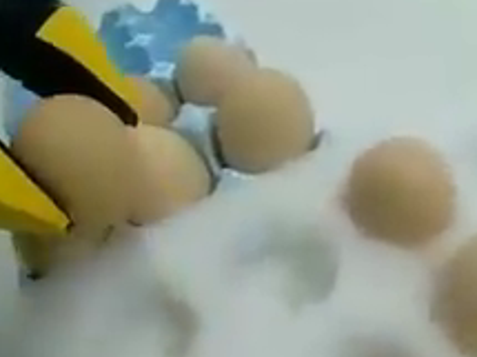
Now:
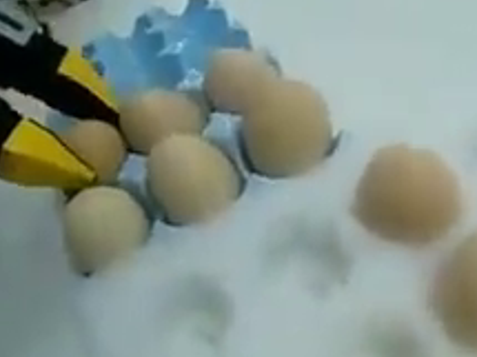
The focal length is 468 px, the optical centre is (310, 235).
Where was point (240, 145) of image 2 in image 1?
[212, 138]
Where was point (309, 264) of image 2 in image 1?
[290, 266]
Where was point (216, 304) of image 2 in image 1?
[181, 310]
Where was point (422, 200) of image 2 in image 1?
[417, 201]
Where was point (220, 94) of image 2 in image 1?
[192, 84]
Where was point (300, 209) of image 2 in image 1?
[279, 207]
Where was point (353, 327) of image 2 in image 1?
[342, 338]
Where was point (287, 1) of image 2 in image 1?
[261, 2]
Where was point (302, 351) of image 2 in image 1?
out of view
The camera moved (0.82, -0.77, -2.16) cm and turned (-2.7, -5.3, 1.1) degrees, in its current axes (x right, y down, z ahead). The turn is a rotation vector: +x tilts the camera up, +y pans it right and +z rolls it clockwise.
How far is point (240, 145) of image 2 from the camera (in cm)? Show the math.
In image 1: (212, 138)
Lens distortion: small
With the camera's turn undone = (212, 138) rotated by (2.7, 5.3, -1.1) degrees = (254, 118)
Disparity in y = 118 - 145 = -27 px
Pixels from centre = 118 - 235 = -117 px
Depth = (focal length * move down - pixels from centre * move ahead) / disparity = (468 * (-0.77) - (-117) * (-2.16)) / (-27) = (-360.36 - 252.72) / (-27) = -613.08 / (-27) = 22.7 cm
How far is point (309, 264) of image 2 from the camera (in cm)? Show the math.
In image 1: (290, 266)
Lens distortion: small
With the camera's turn undone = (290, 266) rotated by (2.7, 5.3, -1.1) degrees = (334, 244)
Disparity in x = 334 - 309 = 25 px
Pixels from centre = 334 - 310 = 24 px
Depth = (focal length * move right - pixels from centre * move ahead) / disparity = (468 * 0.82 - 24 * (-2.16)) / 25 = (383.76 - (-51.84)) / 25 = 435.6 / 25 = 17.4 cm
